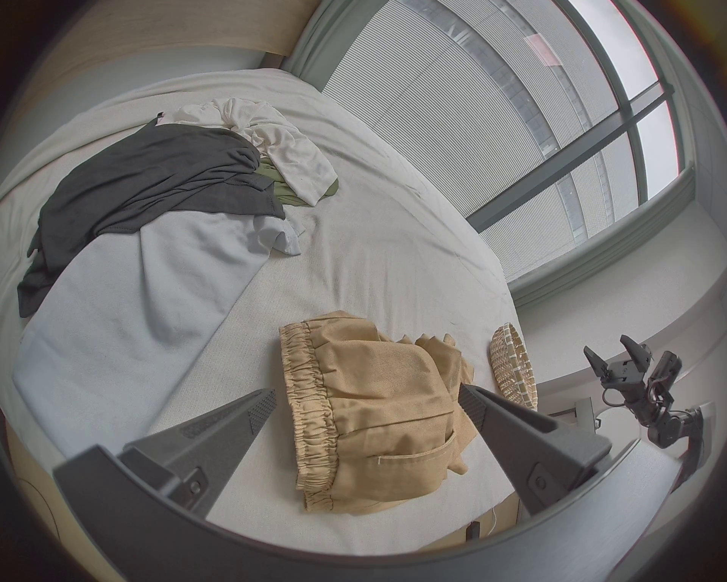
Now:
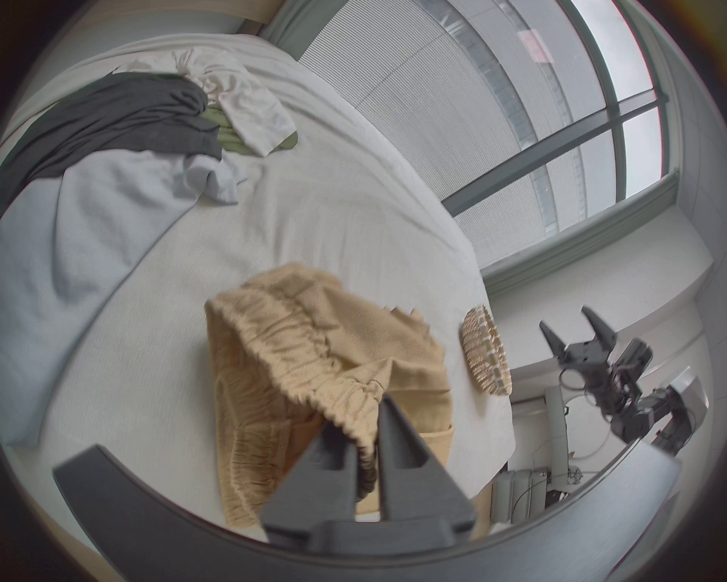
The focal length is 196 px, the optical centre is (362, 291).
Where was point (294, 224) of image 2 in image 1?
[346, 268]
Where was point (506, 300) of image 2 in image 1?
[536, 312]
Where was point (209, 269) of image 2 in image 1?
[287, 313]
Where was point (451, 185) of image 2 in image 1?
[477, 200]
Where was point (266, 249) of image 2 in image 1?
[328, 292]
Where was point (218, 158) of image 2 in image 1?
[283, 217]
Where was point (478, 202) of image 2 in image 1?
[503, 216]
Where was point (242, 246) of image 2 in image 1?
[310, 292]
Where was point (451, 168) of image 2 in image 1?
[475, 185]
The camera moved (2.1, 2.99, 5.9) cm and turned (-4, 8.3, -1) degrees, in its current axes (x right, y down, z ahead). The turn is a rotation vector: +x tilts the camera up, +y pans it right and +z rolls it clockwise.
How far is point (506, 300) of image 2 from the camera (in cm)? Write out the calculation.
In image 1: (536, 312)
Lens distortion: too large to triangulate
Depth ≈ 169.5 cm
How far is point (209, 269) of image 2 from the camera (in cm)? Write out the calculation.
In image 1: (287, 313)
Lens distortion: too large to triangulate
Depth ≈ 15.4 cm
